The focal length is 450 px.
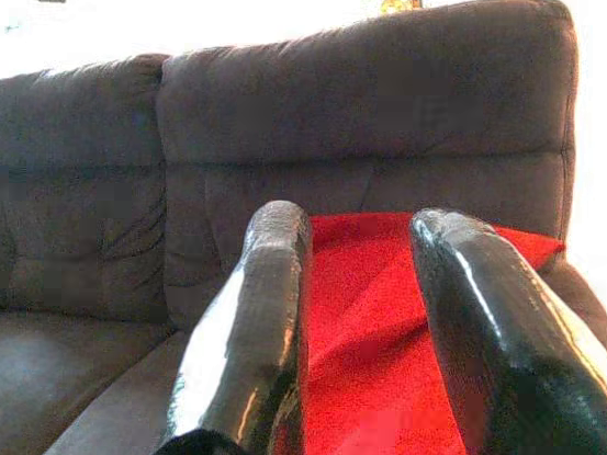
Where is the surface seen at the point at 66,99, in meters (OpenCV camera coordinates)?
(-0.460, -0.250, 0.854)

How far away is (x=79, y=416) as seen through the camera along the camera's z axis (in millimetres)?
679

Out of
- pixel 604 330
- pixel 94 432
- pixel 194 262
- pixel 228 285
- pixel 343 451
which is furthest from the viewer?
pixel 194 262

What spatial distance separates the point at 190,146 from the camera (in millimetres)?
799

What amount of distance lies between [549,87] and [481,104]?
0.088 meters

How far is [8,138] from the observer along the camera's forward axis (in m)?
0.922

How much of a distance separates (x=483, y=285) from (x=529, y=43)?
621 millimetres

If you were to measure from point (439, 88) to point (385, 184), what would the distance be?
0.508ft

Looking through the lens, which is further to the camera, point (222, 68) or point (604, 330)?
point (222, 68)

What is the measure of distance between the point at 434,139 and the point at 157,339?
0.613 m

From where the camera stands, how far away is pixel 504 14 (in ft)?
1.883

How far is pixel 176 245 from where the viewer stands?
0.850 m

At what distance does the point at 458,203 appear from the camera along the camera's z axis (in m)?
0.614

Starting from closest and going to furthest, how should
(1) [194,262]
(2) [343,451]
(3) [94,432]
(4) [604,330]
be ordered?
(2) [343,451] → (4) [604,330] → (3) [94,432] → (1) [194,262]

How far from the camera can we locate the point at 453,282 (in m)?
0.071

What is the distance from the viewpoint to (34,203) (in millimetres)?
932

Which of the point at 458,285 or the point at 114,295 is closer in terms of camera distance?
the point at 458,285

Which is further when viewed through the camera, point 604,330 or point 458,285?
point 604,330

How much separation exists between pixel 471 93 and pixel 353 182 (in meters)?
0.208

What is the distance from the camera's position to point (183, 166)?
0.827m

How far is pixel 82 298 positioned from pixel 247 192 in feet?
1.422

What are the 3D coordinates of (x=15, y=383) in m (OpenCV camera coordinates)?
(-0.479, 0.259, 0.749)

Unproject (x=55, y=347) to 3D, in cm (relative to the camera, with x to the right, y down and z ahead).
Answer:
(-45.8, 22.1, 82.8)
